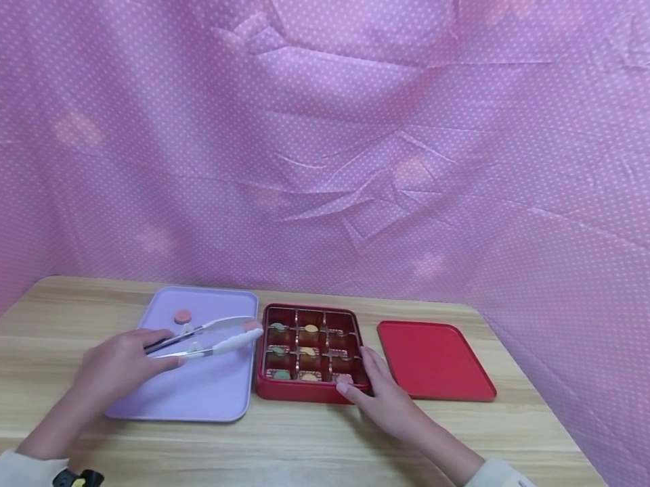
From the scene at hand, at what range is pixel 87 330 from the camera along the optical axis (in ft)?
1.811

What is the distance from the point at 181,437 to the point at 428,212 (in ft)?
2.027

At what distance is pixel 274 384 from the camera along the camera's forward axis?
506mm

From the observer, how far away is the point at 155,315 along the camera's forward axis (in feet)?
2.018

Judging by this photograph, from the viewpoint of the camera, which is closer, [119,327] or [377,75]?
[377,75]

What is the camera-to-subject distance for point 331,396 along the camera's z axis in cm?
52.8

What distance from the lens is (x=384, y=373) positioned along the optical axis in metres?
0.532

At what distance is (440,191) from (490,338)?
1.217 feet

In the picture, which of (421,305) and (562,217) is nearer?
(562,217)

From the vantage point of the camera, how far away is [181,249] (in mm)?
664

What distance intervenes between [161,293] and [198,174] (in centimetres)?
29.6

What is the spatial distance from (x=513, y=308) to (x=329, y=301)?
0.404 meters

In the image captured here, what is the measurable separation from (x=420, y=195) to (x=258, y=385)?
1.618ft

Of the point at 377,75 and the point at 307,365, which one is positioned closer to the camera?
the point at 377,75

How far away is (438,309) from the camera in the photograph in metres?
0.815

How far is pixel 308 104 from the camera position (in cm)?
52.6

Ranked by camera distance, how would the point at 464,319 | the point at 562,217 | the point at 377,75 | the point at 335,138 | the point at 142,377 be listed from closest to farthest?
the point at 142,377 < the point at 377,75 < the point at 335,138 < the point at 562,217 < the point at 464,319

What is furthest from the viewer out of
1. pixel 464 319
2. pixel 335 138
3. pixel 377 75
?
pixel 464 319

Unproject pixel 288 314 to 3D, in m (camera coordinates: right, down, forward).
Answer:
(-0.077, 0.163, 0.672)

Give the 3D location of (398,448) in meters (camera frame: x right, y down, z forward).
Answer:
(0.107, 0.337, 0.494)

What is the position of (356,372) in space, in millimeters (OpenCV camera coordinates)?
(55, 249, 575)

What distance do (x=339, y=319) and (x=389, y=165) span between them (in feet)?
1.187

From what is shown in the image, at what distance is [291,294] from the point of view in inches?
30.06
